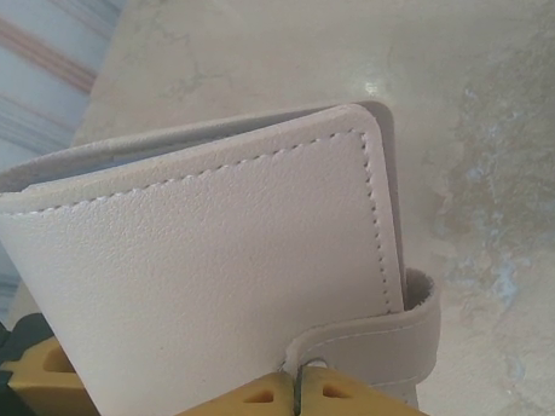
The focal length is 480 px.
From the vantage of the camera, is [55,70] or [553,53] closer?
[553,53]

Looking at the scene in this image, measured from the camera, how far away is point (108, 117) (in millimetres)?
583

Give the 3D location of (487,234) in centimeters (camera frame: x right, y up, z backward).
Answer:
(12.5, -1.5, -27.7)

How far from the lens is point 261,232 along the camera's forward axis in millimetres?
81

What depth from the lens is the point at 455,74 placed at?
1.062 feet

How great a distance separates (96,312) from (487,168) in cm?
26.2

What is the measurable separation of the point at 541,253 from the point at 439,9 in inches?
7.74

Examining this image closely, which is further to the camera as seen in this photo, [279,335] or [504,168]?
[504,168]

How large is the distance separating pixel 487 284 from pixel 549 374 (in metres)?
0.056

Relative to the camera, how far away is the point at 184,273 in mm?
85

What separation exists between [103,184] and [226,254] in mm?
23

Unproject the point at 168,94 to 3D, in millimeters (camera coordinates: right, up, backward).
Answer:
(-117, 122, -522)

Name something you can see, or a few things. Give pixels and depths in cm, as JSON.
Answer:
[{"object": "table", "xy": [496, 57], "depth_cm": 30.9}, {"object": "card holder", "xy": [204, 261], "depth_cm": 8.3}]

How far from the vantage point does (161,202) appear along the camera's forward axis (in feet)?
0.255

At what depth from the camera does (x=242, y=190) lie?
77 millimetres

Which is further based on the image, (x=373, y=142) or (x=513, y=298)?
(x=513, y=298)

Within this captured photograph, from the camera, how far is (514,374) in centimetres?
24.5

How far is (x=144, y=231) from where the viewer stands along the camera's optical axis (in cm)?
8.0
